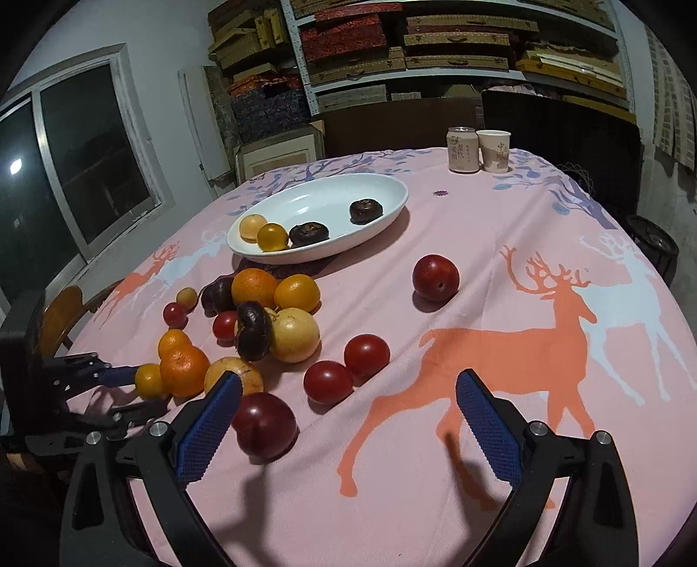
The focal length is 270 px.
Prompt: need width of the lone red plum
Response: about 4 cm

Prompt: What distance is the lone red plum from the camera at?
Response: about 20 cm

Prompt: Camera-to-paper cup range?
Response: about 41 cm

